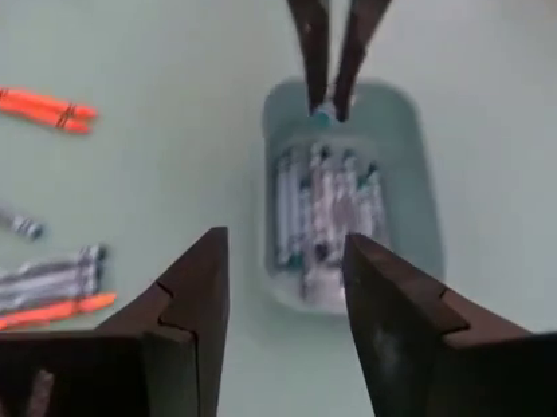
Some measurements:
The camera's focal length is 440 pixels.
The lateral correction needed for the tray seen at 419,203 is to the right.
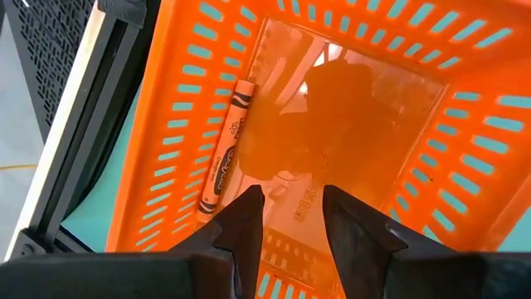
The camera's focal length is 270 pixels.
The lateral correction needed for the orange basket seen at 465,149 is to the right.
